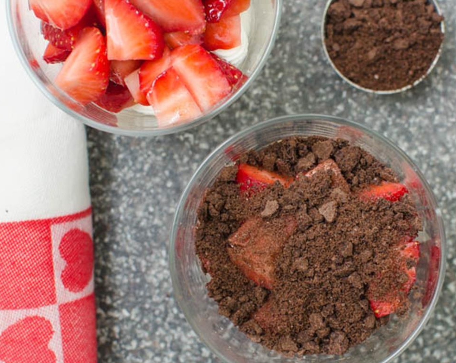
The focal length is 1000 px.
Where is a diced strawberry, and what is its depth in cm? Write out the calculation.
Location: (86, 68)
Endpoints: (79, 101), (95, 28)
Size in pixels = sqrt((95 - 79)^2 + (101 - 28)^2) = 75 px
Real size: about 2.4 cm
Depth = focal length * real size / size in pixels = 1000 * 2.4 / 75 = 32.0 cm
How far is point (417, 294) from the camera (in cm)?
34.4
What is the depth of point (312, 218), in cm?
32.6
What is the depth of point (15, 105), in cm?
35.9
